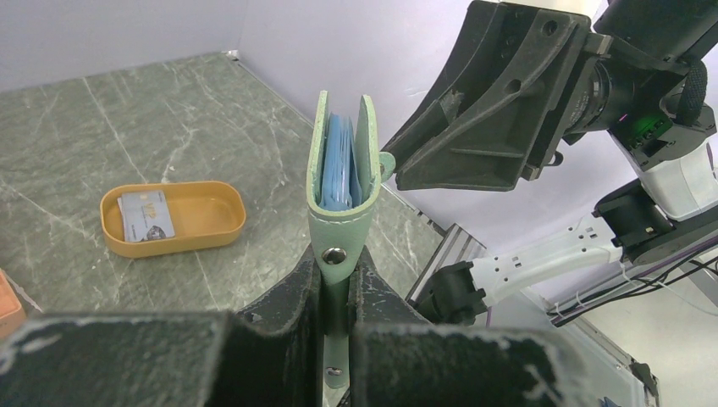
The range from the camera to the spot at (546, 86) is 19 centimetres.
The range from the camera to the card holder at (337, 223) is 10 centimetres.
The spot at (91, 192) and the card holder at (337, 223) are 58 centimetres apart.
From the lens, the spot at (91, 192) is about 53 centimetres away.
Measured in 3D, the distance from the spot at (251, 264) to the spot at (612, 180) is 65 centimetres.
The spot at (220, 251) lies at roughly 57 centimetres from the camera.
